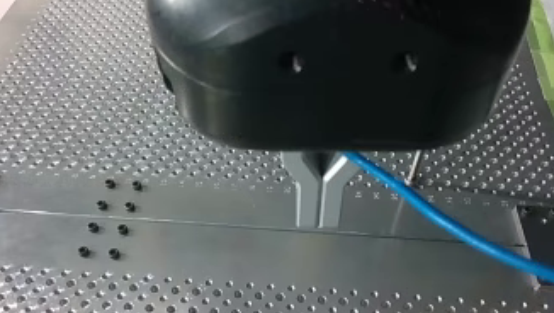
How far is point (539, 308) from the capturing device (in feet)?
1.573

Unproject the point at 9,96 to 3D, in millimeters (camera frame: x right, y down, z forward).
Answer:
(-346, -77, 679)

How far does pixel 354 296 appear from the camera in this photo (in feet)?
1.589

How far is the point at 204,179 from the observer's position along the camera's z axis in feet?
1.919

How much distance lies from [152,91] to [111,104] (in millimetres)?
55

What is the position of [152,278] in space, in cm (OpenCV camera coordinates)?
(-12.1, 11.8, 49.6)

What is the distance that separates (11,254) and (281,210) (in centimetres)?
27.5

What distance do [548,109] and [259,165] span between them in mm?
389

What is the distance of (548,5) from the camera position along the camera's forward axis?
862mm

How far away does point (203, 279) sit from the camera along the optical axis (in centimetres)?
49.4

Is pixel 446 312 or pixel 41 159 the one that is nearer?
pixel 446 312

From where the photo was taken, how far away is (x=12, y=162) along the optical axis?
59.8 centimetres

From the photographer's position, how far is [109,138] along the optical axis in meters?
0.630

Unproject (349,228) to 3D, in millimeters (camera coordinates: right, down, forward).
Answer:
(76, 76, 540)

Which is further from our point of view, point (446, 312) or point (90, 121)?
point (90, 121)

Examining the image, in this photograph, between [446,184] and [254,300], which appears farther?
[446,184]

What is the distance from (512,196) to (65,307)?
1.572 ft

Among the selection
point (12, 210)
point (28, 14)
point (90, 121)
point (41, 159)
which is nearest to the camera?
point (12, 210)

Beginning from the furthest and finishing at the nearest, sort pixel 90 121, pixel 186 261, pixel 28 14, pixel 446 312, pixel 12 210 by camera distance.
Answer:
1. pixel 28 14
2. pixel 90 121
3. pixel 12 210
4. pixel 186 261
5. pixel 446 312

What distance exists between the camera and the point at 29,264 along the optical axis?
0.503m

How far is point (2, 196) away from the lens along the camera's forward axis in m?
0.562

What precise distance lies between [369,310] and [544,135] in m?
0.344

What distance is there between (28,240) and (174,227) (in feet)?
0.477
